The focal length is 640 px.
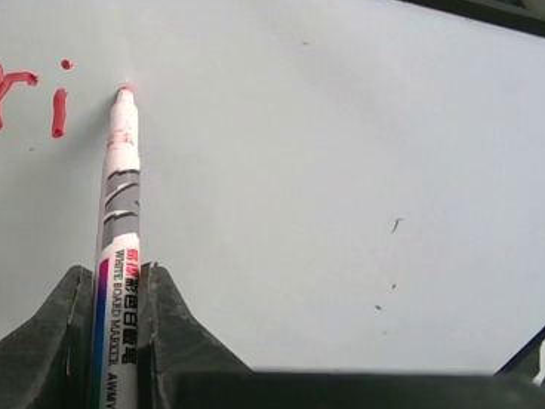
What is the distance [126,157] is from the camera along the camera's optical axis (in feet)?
0.53

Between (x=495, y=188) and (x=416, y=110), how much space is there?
0.171 ft

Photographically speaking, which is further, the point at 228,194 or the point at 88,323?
the point at 228,194

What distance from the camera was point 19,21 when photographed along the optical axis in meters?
0.17

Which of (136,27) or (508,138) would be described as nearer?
(136,27)

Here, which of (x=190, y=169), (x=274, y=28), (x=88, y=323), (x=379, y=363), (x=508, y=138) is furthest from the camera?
(x=379, y=363)

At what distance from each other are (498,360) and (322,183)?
0.514ft

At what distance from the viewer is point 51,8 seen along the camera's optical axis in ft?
0.54

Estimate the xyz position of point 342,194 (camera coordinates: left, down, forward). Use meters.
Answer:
(-0.023, -0.003, 0.235)

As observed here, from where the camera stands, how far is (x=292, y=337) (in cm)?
28.4

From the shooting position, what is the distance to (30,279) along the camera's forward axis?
0.23 meters

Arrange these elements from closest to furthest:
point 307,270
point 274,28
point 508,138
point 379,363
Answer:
point 274,28 → point 508,138 → point 307,270 → point 379,363

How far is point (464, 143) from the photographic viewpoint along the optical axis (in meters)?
0.23

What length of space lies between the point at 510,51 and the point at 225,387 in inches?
7.75

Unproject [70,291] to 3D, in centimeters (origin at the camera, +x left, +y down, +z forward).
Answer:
(3.9, 1.7, 11.9)

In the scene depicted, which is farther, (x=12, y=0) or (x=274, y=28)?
(x=274, y=28)

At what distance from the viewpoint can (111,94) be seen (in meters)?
0.19

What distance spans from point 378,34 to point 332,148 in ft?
0.13

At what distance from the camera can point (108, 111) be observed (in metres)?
0.19

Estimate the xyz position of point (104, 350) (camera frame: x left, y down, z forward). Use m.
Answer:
(0.032, 0.028, 0.120)

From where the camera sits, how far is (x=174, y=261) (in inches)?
9.42

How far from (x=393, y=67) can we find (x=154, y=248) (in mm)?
102

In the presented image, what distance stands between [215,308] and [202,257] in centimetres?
3.2
